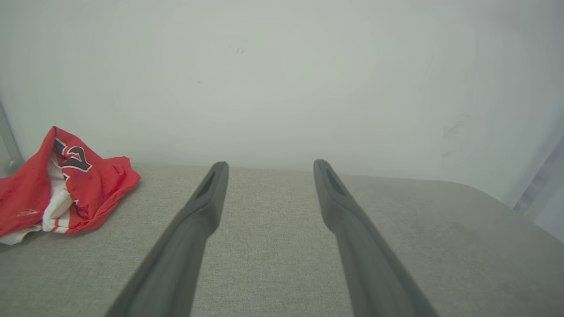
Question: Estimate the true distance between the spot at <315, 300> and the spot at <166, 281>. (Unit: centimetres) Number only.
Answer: 23.6

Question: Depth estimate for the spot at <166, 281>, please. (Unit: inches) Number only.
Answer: 2.2

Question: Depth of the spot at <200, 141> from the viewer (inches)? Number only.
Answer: 25.4

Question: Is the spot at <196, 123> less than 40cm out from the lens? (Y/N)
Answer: N

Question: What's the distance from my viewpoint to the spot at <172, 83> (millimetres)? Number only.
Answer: 572

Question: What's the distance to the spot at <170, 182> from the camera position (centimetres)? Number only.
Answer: 40.9

